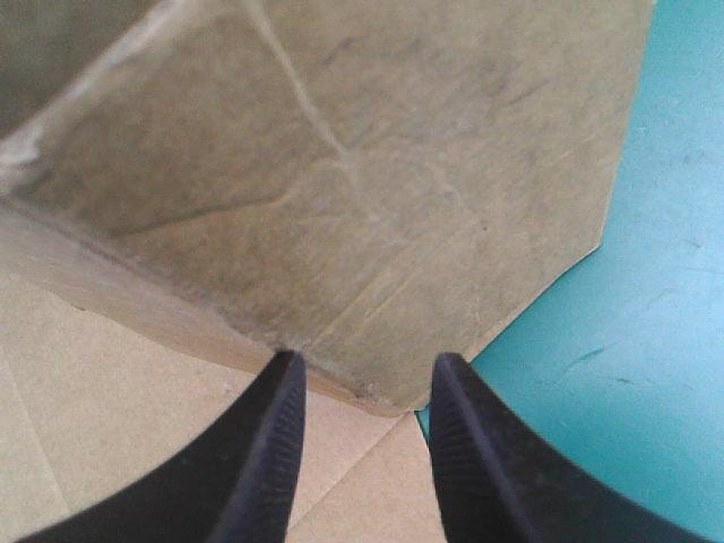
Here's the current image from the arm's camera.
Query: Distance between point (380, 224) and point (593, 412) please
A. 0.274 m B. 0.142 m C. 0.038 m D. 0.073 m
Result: B. 0.142 m
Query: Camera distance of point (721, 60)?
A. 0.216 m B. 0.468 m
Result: A. 0.216 m
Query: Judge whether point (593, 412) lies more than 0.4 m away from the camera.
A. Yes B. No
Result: B. No
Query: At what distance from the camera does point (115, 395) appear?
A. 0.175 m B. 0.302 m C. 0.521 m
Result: B. 0.302 m
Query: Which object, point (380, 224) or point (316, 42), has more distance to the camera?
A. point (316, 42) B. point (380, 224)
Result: B. point (380, 224)
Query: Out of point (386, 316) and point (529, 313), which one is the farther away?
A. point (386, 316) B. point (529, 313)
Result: B. point (529, 313)
